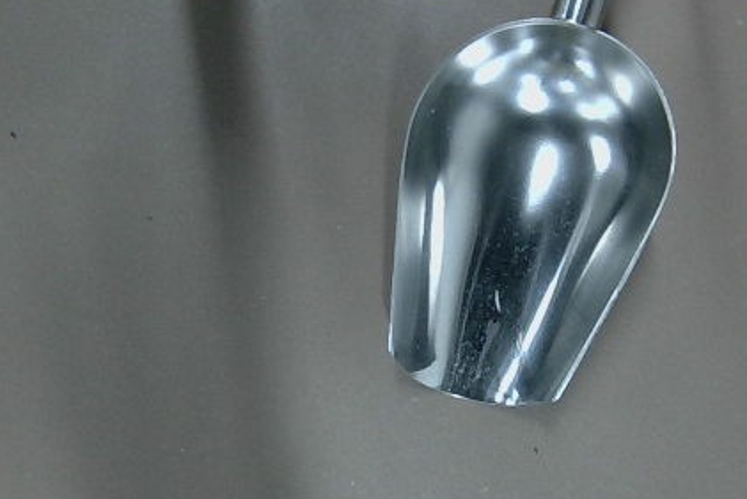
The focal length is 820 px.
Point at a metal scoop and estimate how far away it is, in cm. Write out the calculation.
Pixel: (538, 167)
Opposite edges: (410, 128), (671, 165)
Size in pixels = sqrt((671 - 410)^2 + (165 - 128)^2) = 264 px
True size ≈ 9.8 cm
Distance from the camera = focal length * true size / size in pixels = 820 * 9.8 / 264 = 30.4 cm
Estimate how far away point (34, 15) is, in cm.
33.3
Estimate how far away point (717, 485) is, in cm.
34.4
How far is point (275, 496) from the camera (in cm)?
34.4
